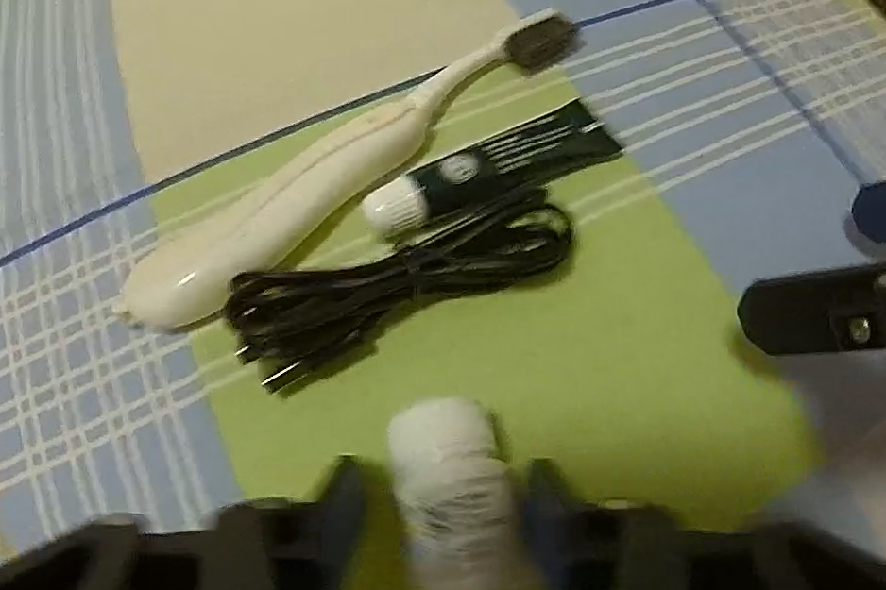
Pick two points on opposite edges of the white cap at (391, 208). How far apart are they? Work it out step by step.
True size ≈ 1.7 cm
Edges: (367, 221), (421, 194)
Apparent size = √((421 − 367)² + (221 − 194)²) = 60 px
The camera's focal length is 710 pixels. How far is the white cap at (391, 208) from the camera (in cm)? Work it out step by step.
Distance = focal length × true size / apparent size = 710 × 1.7 / 60 = 20.1 cm
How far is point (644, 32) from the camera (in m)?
0.245
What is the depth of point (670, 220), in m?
0.210
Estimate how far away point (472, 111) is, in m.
0.226
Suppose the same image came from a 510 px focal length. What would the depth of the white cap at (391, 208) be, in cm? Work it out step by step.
Distance = focal length × true size / apparent size = 510 × 1.7 / 60 = 14.4 cm
